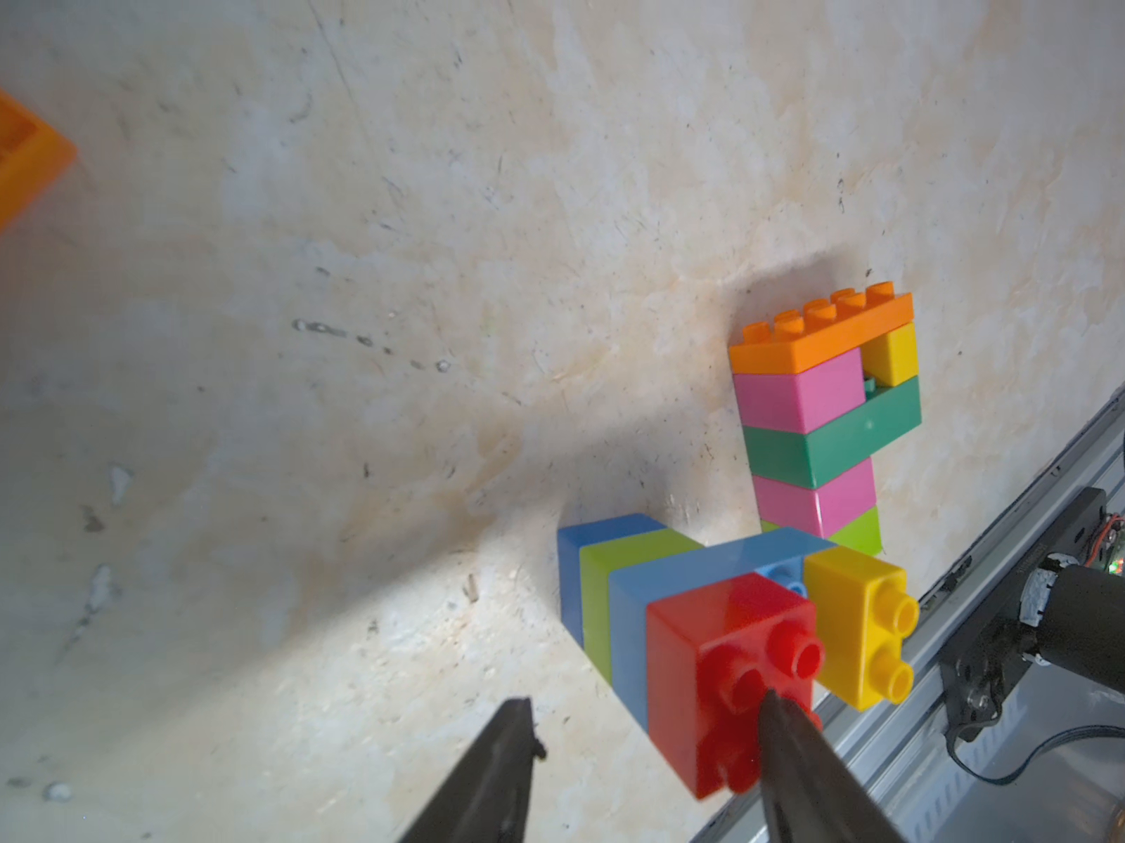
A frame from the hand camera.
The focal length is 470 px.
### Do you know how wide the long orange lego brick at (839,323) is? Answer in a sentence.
From the image, the width of the long orange lego brick at (839,323) is estimated at 2 cm.

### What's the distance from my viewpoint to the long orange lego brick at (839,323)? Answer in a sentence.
In camera coordinates, the long orange lego brick at (839,323) has a depth of 15 cm.

